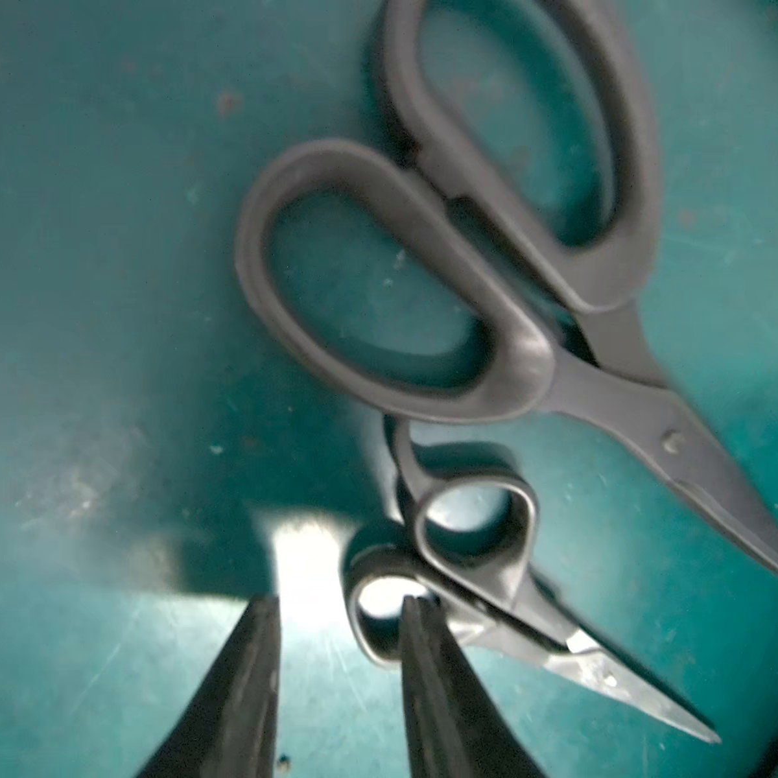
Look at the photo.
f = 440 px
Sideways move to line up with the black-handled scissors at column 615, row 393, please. right: 5.7cm
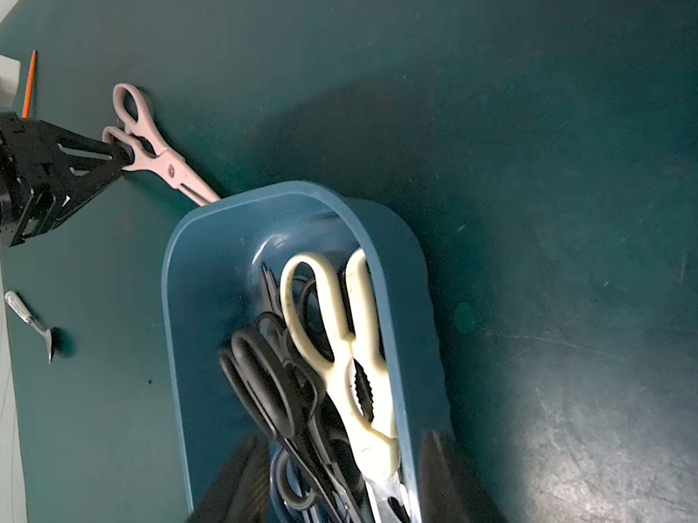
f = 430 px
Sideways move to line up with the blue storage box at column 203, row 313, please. left: 8.3cm
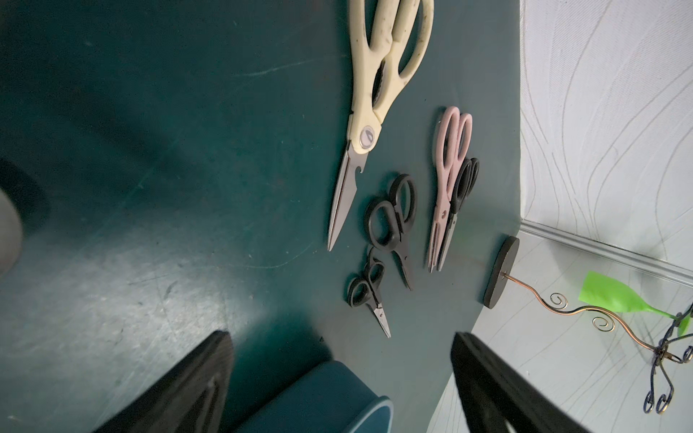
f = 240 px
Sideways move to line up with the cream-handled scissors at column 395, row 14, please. right: 3.5cm
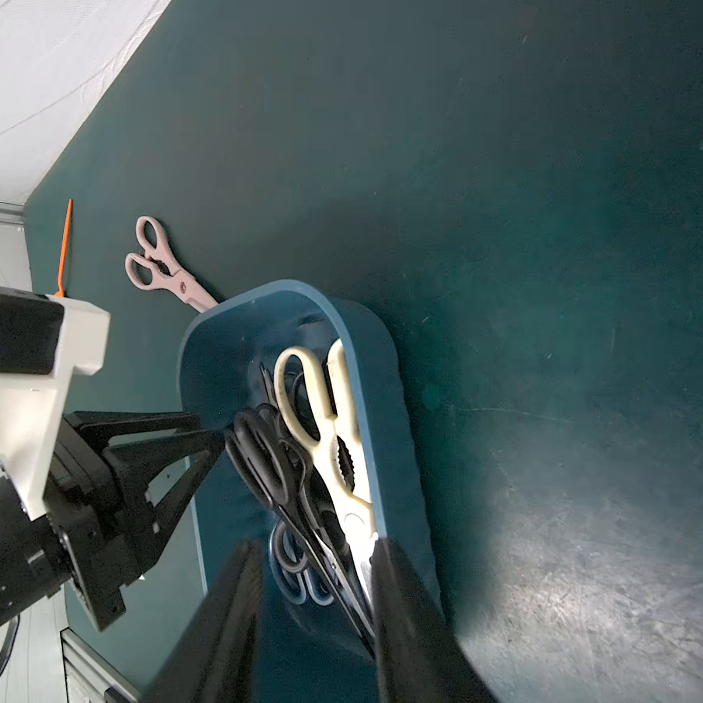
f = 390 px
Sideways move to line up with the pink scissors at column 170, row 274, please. left: 13.6cm
